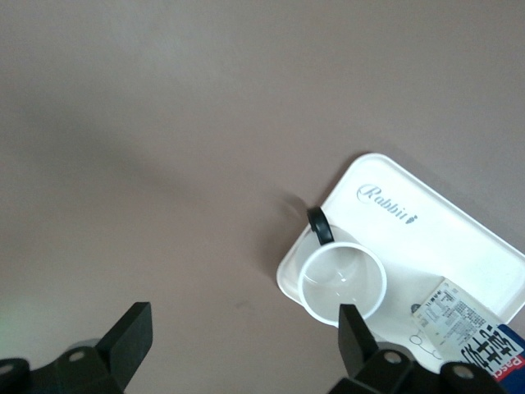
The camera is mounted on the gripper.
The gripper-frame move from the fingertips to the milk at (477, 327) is 25 centimetres right, 10 centimetres down and 18 centimetres forward.
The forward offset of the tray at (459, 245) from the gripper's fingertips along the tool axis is 26 centimetres.
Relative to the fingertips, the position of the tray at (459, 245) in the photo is higher.
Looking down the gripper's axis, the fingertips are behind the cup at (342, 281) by 25 centimetres.
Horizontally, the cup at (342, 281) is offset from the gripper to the right.
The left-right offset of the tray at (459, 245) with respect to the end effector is 27 centimetres right.
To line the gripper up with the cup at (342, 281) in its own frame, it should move 11 centimetres right and 7 centimetres down.
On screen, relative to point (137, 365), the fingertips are higher.
